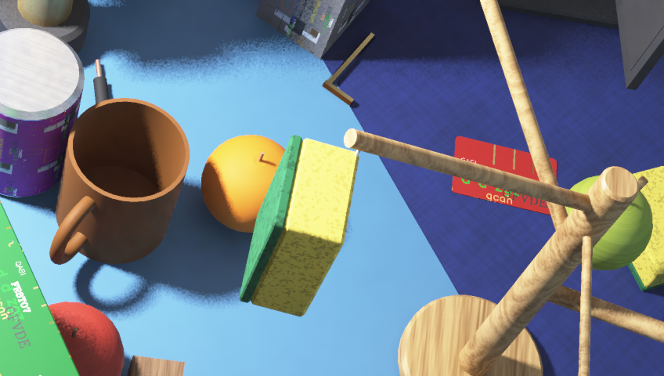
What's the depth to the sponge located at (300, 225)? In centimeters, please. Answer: 72.7 centimeters
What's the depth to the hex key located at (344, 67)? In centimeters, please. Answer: 116.5 centimeters
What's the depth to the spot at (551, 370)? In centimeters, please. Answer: 108.0 centimeters
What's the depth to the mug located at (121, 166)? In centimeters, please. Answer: 106.8 centimeters
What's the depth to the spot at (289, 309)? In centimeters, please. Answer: 79.3 centimeters
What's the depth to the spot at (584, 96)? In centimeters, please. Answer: 122.2 centimeters
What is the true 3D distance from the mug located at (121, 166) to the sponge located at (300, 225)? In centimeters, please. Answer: 37.1 centimeters
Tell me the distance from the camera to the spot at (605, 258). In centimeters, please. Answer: 99.6 centimeters
